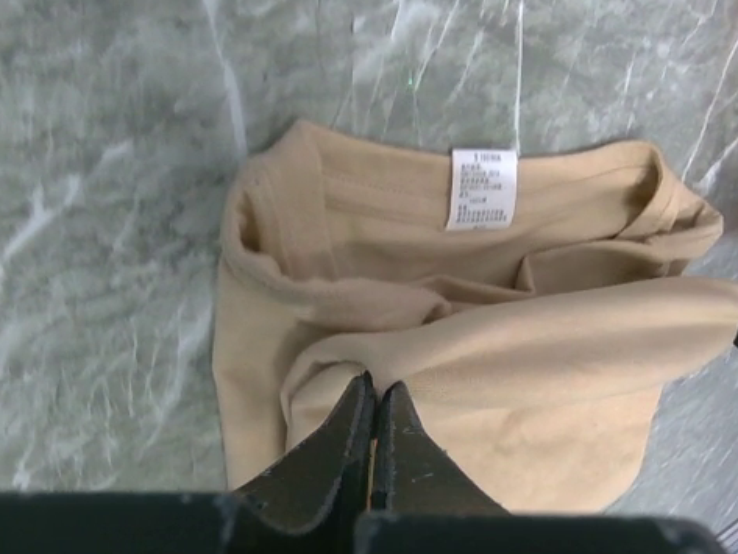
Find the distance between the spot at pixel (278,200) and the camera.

7.2in

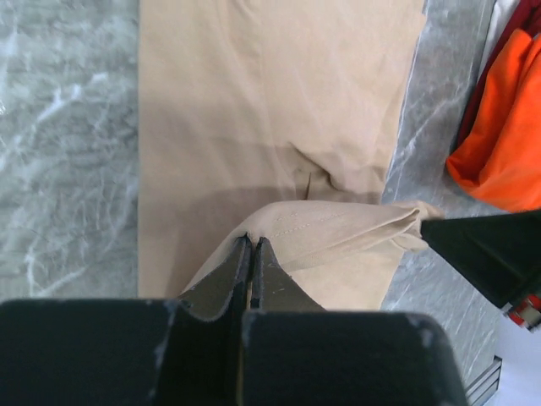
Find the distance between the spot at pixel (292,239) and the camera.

8.3in

